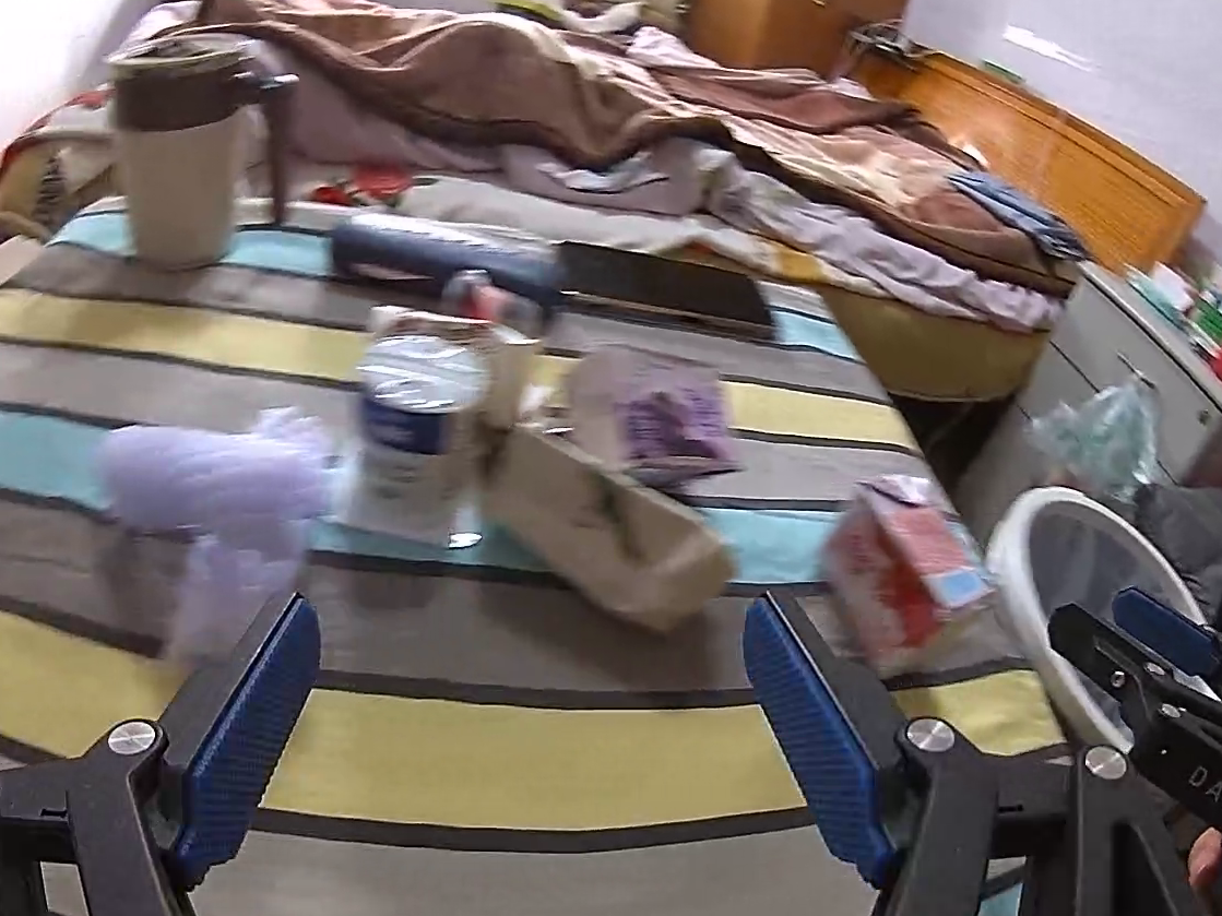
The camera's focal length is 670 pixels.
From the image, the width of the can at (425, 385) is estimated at 4.2 centimetres.
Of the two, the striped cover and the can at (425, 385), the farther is the can.
